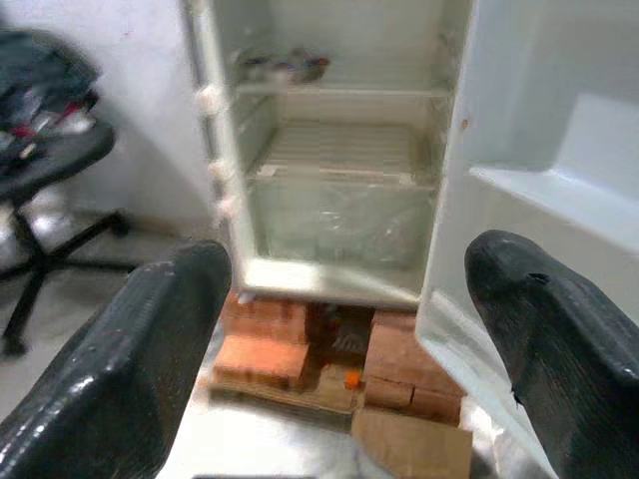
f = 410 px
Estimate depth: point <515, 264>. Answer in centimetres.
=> It's about 8.4 centimetres away.
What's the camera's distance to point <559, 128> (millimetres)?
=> Maybe 460 millimetres.
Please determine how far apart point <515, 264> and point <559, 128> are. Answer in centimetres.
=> About 46.2 centimetres, straight-line.
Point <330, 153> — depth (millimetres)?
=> Around 862 millimetres.
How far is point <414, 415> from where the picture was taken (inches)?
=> Point <414, 415> sits about 33.7 inches away.
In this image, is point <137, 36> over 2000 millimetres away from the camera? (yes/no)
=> no
